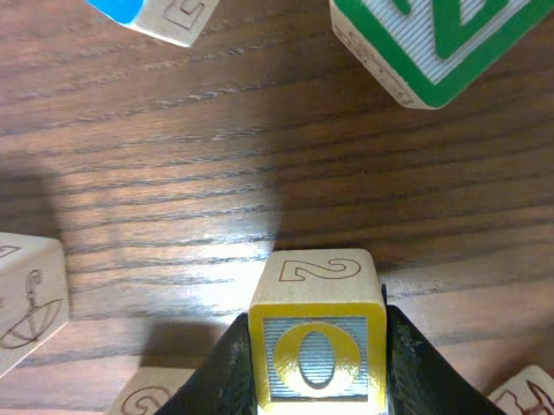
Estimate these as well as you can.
Of the right or left border of the picture, which does the block @ 5,266 sit nearer to? -> Left
Which side of the block @ 5,266, right or left from the camera's view, is nearer to the cube @ 317,307 for a hand to reach in? -> Right
